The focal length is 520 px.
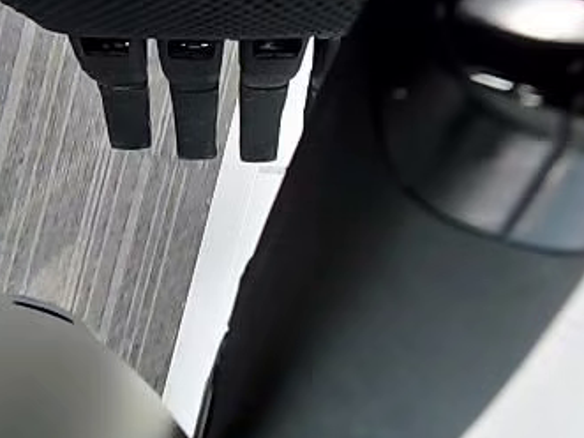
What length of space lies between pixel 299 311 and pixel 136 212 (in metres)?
0.65

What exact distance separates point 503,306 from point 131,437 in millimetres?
44

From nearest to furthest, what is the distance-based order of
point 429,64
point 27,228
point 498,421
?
point 429,64 < point 498,421 < point 27,228

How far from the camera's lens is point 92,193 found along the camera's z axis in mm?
629

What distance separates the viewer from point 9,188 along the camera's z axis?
22.36 inches

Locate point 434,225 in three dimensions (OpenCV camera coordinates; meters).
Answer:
(0.012, 0.000, 0.047)

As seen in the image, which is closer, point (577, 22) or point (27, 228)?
point (577, 22)

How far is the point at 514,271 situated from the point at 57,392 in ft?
0.18

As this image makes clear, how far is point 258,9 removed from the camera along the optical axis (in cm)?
7.6

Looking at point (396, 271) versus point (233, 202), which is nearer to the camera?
point (396, 271)

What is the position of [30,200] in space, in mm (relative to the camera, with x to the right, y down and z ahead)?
(-305, -21, 584)

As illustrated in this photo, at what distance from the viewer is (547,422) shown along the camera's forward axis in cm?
34.6

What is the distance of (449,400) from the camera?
2.29 inches

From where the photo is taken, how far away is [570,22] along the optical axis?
0.156 ft

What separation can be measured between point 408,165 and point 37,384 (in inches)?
2.07

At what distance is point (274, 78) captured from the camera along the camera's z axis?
0.13m

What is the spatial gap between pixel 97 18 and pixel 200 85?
0.201 ft

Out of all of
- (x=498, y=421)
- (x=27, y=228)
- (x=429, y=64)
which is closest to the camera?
(x=429, y=64)

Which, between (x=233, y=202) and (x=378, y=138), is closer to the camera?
(x=378, y=138)

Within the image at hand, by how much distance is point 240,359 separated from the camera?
0.06 m

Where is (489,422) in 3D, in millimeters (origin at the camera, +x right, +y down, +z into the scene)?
(128, 133, 373)

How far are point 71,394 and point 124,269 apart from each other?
63.5cm

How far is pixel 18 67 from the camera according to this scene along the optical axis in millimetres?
555
